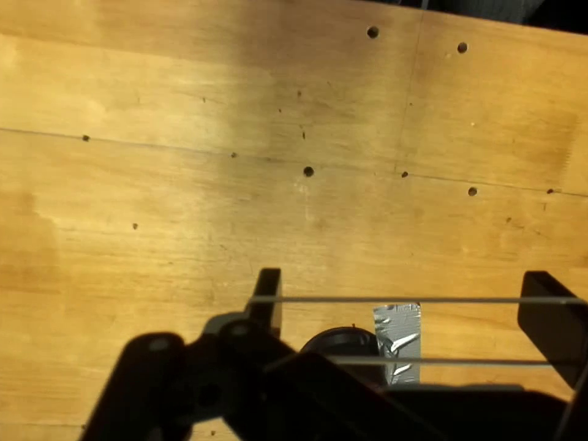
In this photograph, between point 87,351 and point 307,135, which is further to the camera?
point 87,351

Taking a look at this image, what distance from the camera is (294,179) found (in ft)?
1.35

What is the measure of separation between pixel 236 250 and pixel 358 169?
0.14m

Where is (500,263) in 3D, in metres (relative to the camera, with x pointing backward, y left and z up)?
(-0.447, -0.211, -0.043)

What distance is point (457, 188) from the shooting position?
0.42m

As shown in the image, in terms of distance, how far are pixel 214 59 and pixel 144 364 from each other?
324 millimetres

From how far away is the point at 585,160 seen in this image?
40.9cm

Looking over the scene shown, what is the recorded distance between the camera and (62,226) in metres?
0.42

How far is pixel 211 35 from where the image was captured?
1.221 feet

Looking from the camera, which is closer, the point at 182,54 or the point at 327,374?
the point at 327,374

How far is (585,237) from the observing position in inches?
17.10

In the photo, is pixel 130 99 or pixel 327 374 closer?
pixel 327 374

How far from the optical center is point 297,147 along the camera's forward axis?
15.84 inches

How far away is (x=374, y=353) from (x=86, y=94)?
14.14 inches

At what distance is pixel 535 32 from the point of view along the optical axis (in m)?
0.37

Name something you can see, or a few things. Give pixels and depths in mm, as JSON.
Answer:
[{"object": "thin pale elastic", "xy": [457, 300], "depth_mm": 449}]

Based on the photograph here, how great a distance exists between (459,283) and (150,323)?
0.32 m

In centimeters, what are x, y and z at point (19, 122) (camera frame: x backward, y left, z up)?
(-39.3, 23.0, 8.2)
